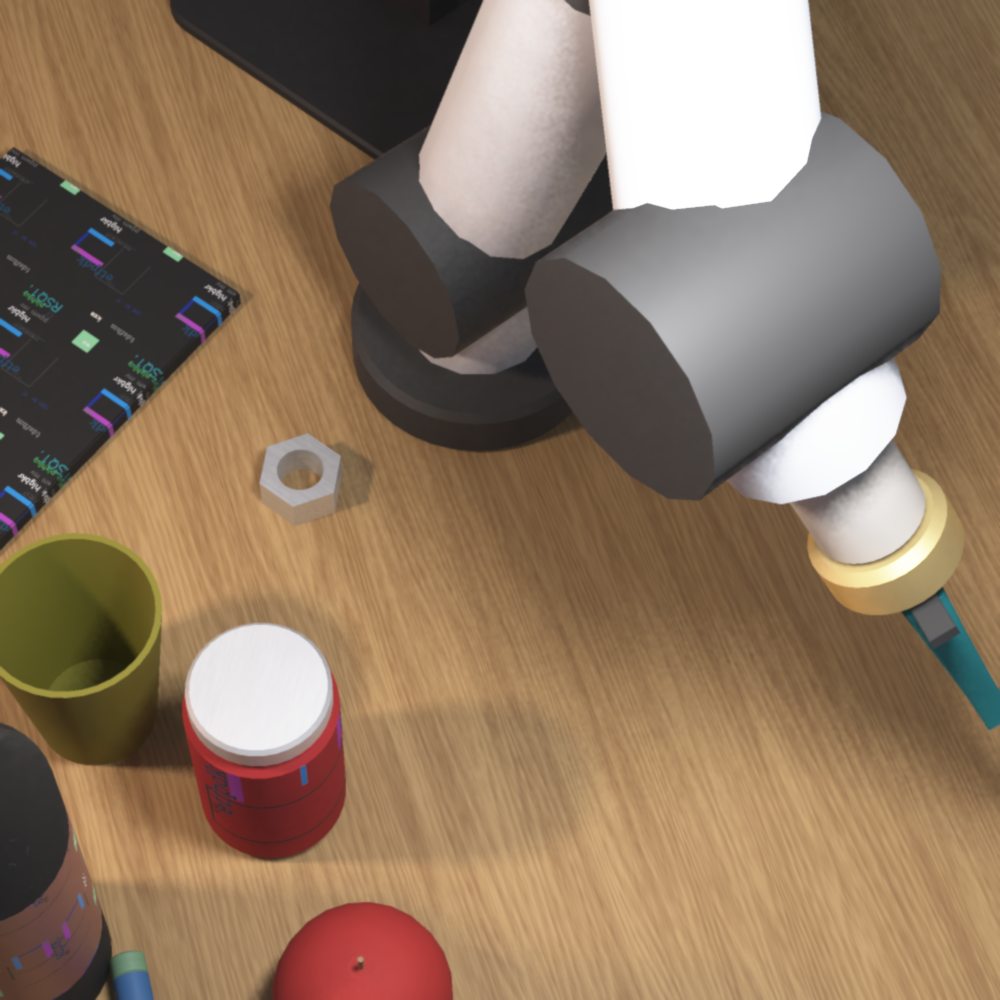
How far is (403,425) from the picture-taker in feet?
3.982

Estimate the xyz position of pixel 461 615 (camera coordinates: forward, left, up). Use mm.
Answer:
(1170, 20, -59)

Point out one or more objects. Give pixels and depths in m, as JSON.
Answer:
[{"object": "cup", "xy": [82, 642], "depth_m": 1.133}, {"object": "jar", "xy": [265, 739], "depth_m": 0.999}]

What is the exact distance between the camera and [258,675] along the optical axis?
1015 millimetres

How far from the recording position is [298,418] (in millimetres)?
1225

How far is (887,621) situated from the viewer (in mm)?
1175

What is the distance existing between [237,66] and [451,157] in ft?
1.128

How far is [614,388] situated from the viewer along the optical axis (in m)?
0.816

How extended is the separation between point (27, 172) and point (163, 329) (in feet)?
0.437

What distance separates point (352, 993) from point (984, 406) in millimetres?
485

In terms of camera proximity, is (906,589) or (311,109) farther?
(311,109)

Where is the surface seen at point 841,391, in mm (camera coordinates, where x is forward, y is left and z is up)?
(822, -122, 39)

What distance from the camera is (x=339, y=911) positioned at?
1026 millimetres

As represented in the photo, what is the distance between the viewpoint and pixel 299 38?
1342 mm

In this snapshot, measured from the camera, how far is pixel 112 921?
1084mm

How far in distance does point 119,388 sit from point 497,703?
267 millimetres

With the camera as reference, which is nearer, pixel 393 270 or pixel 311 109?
pixel 393 270
